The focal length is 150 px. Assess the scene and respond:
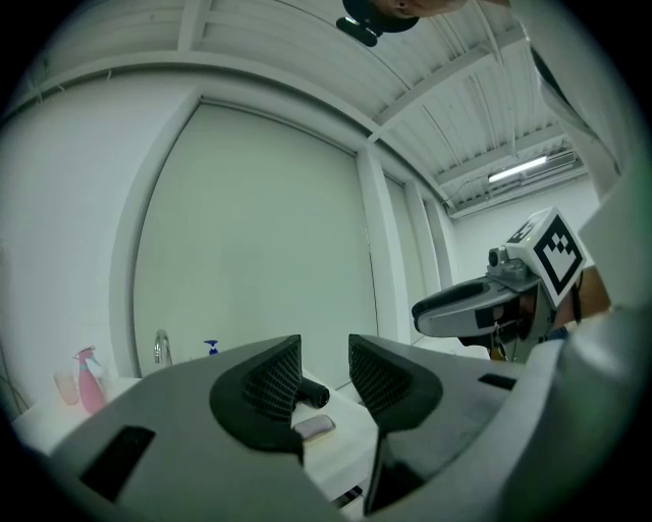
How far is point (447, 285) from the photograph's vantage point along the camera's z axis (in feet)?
7.411

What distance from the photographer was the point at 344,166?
1.420 metres

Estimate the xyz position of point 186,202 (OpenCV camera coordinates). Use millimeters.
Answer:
(-732, -307, 622)

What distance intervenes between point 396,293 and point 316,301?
70.0 cm

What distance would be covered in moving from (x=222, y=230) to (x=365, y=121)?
1.696m

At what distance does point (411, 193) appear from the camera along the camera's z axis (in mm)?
2060

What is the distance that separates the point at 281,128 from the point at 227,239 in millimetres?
1091

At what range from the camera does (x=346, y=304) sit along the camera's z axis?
3.555 feet

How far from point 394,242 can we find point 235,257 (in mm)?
1258

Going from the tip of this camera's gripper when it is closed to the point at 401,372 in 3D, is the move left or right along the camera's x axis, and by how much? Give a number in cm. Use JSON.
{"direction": "right", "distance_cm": 2.3}

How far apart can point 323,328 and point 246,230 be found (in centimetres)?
75.1

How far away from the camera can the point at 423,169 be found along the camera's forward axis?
1933 millimetres

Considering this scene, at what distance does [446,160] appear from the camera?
6.192 feet

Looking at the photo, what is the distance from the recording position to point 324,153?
129.4 cm

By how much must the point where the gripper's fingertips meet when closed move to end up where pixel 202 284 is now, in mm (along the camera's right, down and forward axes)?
(-595, 64, 505)

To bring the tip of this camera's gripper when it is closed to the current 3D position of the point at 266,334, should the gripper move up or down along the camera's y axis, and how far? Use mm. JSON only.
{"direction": "down", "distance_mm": 340}

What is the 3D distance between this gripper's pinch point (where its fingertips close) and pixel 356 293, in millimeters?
1088

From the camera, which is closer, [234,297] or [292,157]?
[234,297]

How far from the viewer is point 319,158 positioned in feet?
4.063

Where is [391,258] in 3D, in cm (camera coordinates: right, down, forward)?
(56.1, -1.6, 124.6)

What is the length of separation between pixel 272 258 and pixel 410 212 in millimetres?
2107

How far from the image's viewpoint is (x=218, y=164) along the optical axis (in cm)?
74.3

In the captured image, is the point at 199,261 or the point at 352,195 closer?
the point at 199,261

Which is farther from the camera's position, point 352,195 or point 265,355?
point 352,195

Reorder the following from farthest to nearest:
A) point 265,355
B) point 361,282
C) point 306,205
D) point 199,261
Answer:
1. point 361,282
2. point 306,205
3. point 199,261
4. point 265,355

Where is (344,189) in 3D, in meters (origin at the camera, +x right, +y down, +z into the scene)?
(0.178, -0.657, 1.338)

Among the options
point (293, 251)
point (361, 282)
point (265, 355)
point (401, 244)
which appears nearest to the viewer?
point (265, 355)
